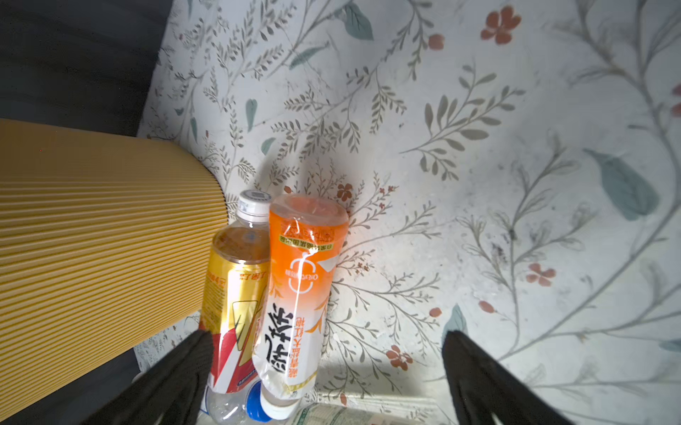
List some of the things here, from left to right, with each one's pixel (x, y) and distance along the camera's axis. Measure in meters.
1. yellow ridged box: [105, 239], 0.195 m
2. yellow and red bottle: [237, 280], 0.196 m
3. orange and white bottle: [308, 234], 0.154 m

